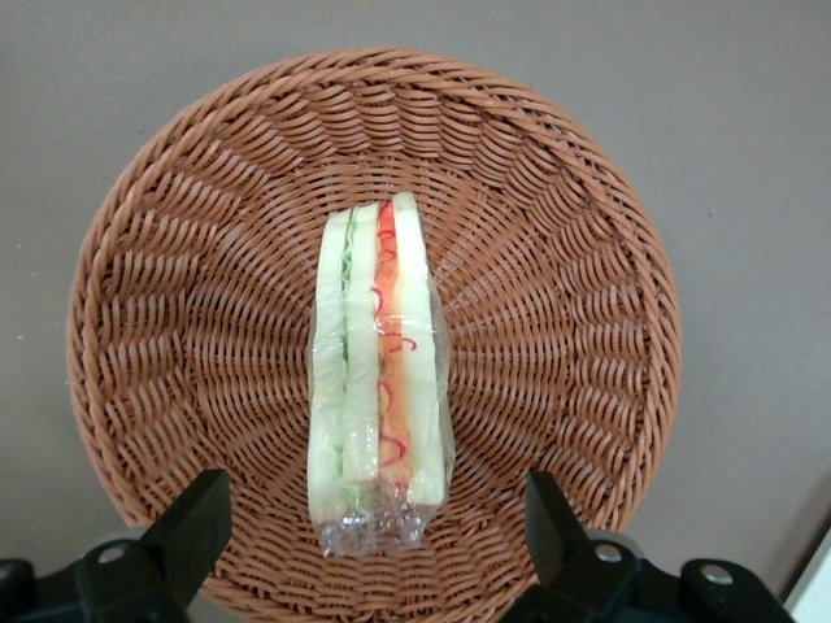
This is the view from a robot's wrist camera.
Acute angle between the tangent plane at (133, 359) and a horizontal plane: 57 deg
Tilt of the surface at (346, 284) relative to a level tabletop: 45 deg
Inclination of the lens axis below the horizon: 82 deg
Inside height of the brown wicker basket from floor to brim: 0.05 m
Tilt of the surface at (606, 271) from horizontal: 64 deg
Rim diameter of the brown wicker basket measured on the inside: 0.27 m
